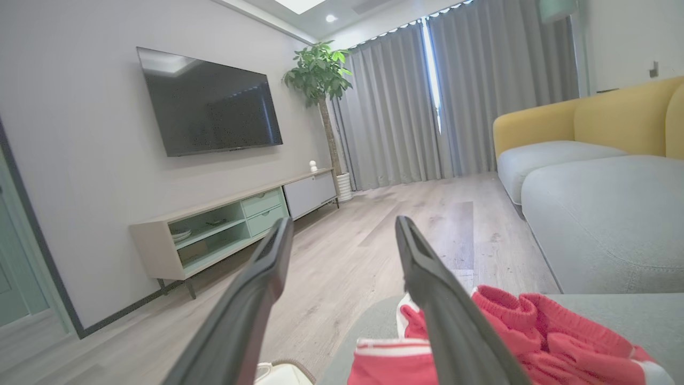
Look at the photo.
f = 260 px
- Is the wall TV to the left or right of the garment seen at (534, 343) in the image?
- Left
- Tell me: right or left, which way does the low console have to move to be centred across the width of the photo?
- Right
- quick one: does the potted plant move right or left to get to the wall TV?
- Left
- Is the width of the wall TV over 30 cm? Answer yes or no.
- Yes
- Which way does the garment seen at (534, 343) have to go in the picture to reach the wall TV? Up or down?
- Up
- Is the garment seen at (534, 343) positioned nearer to the camera than the low console, or farther away from it? Answer with closer or farther.
- Closer
- Picture-wise, does getting the low console to the wall TV require moving it down or up?
- Up
- Relative to where the wall TV is, is the potted plant farther from the lens or closer to it?
- Farther
